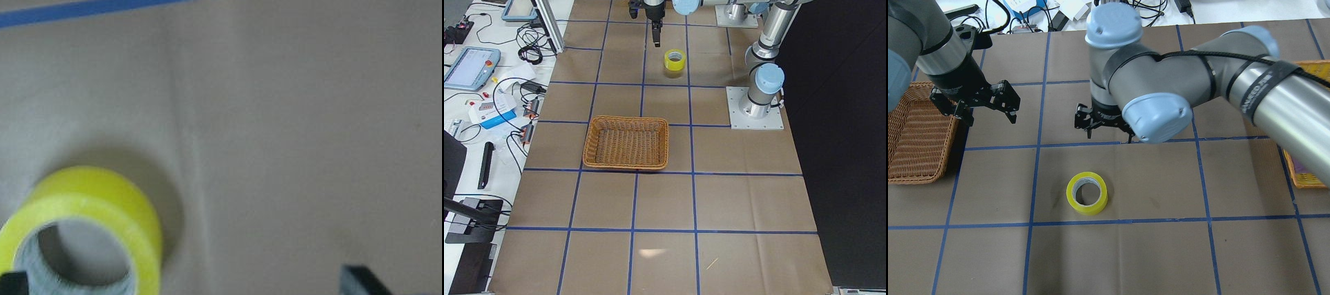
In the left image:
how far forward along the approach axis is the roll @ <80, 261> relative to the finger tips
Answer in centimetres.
Around 20.8cm forward.
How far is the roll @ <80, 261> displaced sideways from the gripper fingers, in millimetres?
Probably 59mm left.
